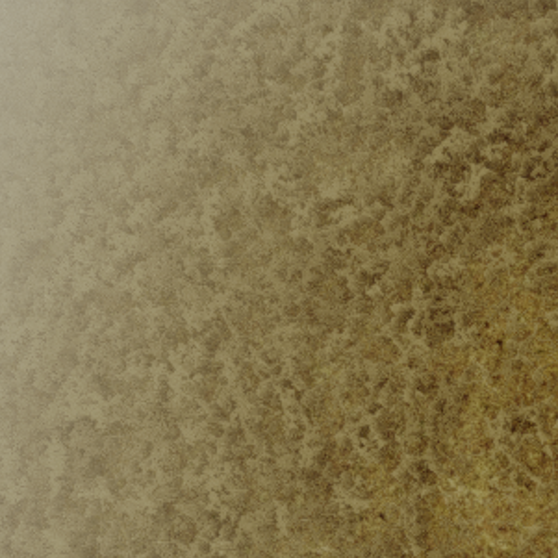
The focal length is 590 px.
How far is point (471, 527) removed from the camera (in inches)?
252

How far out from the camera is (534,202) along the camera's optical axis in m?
7.16

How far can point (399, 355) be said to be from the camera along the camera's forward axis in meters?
7.50

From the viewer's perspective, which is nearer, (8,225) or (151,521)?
(151,521)

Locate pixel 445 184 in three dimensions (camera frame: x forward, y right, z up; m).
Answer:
(7.91, 2.28, 1.27)

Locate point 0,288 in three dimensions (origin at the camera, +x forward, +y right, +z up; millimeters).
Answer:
(11995, -5398, -201)

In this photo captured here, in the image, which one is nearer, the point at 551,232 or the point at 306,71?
the point at 551,232

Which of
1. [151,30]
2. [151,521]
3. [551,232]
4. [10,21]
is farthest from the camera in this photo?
[10,21]

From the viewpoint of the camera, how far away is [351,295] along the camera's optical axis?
8.00 meters

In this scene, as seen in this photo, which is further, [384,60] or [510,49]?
[384,60]

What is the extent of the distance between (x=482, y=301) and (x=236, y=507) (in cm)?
423

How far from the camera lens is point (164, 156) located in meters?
10.9

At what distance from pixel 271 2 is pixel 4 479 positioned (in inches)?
368

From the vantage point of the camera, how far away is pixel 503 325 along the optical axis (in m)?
6.90

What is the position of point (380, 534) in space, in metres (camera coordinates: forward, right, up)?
(6.55, 1.17, -2.89)

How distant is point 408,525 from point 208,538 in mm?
2869

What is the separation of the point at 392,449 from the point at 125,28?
9926mm

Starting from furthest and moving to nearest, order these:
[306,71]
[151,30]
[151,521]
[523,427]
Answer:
1. [151,30]
2. [306,71]
3. [151,521]
4. [523,427]

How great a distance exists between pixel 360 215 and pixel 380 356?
2069 mm

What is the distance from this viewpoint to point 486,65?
783cm

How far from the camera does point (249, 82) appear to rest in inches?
395

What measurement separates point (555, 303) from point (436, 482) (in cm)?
249

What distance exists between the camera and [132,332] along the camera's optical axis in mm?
9660
